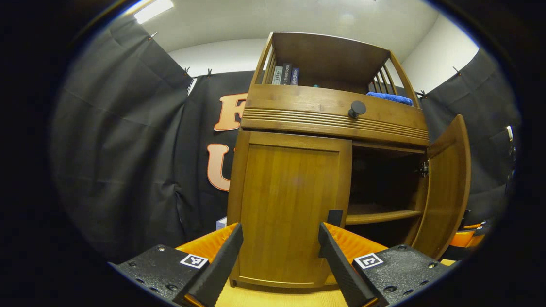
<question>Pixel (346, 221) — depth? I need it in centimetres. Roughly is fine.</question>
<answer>Around 31 centimetres.</answer>
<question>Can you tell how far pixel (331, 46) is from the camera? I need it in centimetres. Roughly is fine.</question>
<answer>Around 51 centimetres.</answer>
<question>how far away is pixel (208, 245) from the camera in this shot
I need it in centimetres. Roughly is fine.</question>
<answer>Around 10 centimetres.</answer>
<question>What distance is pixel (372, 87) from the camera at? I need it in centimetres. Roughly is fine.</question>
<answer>Around 67 centimetres.</answer>
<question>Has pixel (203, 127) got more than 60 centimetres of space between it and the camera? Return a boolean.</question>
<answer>True</answer>
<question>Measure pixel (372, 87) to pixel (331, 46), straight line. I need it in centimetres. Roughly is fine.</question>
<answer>Around 36 centimetres.</answer>
